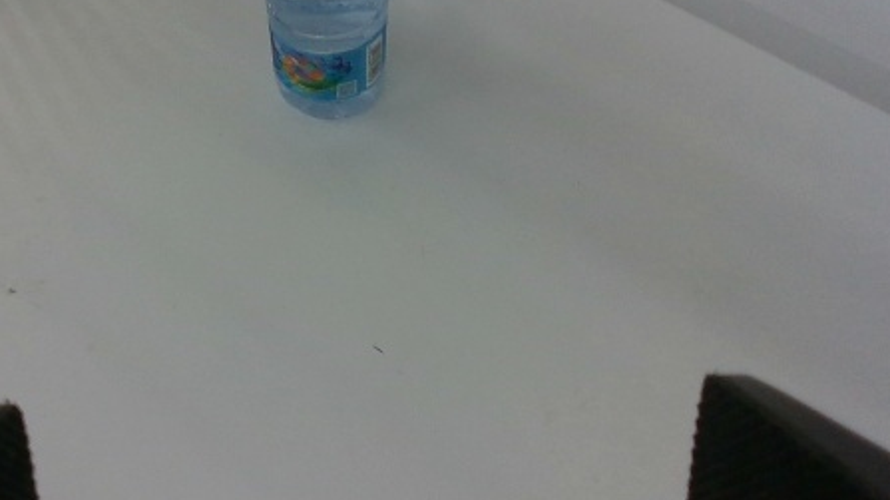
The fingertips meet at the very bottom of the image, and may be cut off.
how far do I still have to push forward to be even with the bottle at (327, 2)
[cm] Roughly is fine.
38cm
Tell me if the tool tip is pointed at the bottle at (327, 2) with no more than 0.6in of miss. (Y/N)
N
